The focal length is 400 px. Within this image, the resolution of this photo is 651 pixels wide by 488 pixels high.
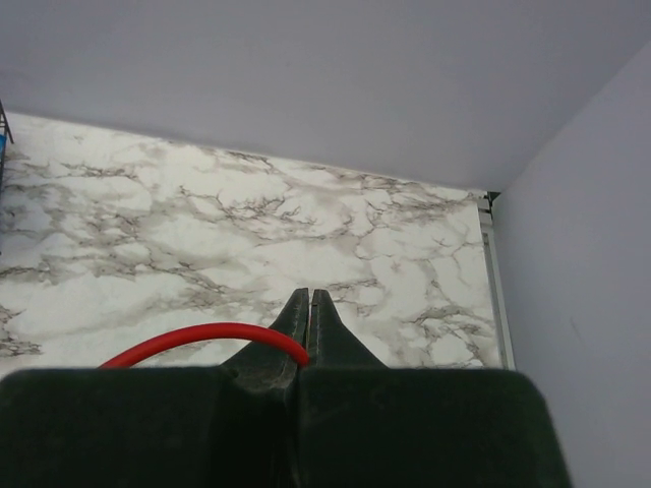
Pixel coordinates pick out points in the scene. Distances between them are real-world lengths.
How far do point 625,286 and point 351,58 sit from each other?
396 mm

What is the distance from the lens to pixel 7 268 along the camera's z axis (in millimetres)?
470

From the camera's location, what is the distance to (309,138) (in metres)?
0.594

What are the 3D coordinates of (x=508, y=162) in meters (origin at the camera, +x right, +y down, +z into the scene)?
(0.277, -0.130, 0.612)

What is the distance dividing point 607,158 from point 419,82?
240 millimetres

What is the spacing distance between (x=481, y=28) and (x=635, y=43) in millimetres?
172

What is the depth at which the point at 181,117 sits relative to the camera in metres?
0.571

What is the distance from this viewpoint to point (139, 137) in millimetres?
595

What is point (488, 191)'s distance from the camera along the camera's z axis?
0.678 metres

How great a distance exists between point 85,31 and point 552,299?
2.189ft

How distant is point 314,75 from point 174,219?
0.867ft

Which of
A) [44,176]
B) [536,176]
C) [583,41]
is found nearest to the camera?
[583,41]

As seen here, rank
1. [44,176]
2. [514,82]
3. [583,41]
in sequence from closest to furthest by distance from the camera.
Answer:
[583,41] < [514,82] < [44,176]

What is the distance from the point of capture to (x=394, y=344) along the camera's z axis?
1.692 feet

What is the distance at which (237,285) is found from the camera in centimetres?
51.4

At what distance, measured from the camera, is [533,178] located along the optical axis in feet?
1.963

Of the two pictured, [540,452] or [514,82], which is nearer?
[540,452]

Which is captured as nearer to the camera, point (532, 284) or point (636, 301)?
point (636, 301)

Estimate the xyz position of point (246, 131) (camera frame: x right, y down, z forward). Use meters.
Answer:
(-0.120, -0.169, 0.589)

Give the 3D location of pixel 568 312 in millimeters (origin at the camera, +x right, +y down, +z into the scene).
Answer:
(299, 83, 494)

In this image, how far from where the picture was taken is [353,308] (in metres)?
0.529

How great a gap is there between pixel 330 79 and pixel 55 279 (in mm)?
415

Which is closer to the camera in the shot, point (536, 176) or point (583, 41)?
point (583, 41)
